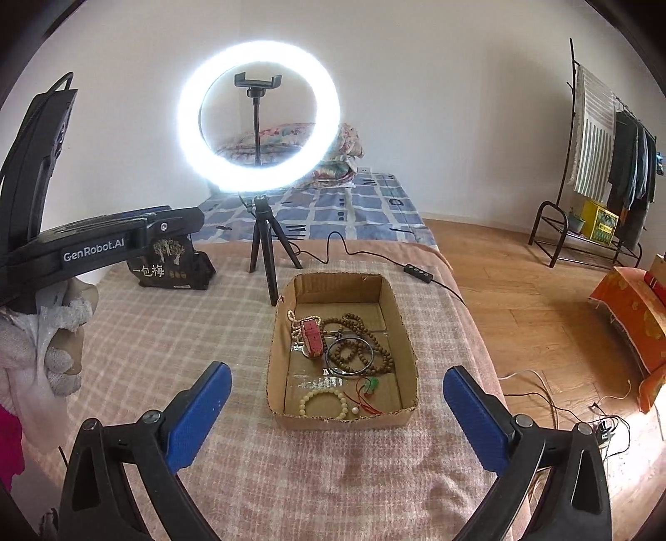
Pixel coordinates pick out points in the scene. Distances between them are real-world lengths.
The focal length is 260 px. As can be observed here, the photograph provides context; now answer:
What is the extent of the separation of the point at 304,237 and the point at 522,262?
1.36 m

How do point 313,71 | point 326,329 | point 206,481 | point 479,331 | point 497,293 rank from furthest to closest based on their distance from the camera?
point 497,293, point 479,331, point 326,329, point 313,71, point 206,481

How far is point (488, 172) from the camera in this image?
1.45 metres

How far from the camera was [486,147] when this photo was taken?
133.9 centimetres

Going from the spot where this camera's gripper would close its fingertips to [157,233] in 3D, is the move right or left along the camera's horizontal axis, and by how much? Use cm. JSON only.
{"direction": "left", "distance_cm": 11.2}

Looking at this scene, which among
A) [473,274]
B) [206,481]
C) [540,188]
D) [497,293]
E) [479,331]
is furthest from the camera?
[540,188]

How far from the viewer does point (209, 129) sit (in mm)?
1037

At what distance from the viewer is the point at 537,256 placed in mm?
1348

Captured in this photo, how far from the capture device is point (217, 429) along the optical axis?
10.85 inches

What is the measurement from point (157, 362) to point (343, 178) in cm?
110.0

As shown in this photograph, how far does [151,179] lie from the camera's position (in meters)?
0.72

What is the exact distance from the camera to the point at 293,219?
2.818 ft

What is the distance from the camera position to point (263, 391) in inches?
12.93

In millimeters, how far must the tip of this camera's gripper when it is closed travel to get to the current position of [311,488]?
212

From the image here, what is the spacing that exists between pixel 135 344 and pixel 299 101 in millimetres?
1556

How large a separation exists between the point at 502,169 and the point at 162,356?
6.820 ft

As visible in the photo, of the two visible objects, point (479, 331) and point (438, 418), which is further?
point (479, 331)

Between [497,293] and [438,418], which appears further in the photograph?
[497,293]

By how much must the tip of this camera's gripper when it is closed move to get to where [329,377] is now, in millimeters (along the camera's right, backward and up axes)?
(-8, -215, -87)

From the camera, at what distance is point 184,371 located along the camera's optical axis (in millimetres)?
344

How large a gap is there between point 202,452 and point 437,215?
188.4cm

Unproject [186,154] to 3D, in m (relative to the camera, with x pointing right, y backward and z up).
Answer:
(-0.248, -0.332, 0.226)

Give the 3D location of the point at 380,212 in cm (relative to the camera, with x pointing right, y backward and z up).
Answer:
(17.3, -93.1, 29.0)

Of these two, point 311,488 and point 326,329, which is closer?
point 311,488

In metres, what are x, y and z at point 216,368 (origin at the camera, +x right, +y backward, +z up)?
(-0.051, -0.098, -0.034)

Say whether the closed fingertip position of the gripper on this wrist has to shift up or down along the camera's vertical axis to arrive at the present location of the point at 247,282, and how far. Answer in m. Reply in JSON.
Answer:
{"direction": "up", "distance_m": 0.052}

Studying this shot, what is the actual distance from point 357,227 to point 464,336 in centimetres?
50.2
